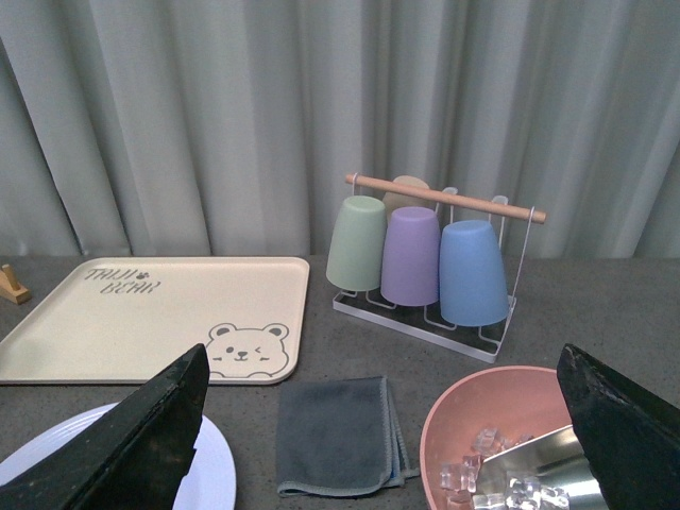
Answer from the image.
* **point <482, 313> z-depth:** 47.7cm
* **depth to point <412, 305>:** 52.0cm
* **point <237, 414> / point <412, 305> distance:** 23.8cm
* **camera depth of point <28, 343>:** 56.0cm
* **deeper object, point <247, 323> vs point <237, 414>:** point <247, 323>
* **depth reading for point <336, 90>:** 61.8cm
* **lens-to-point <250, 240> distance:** 73.5cm
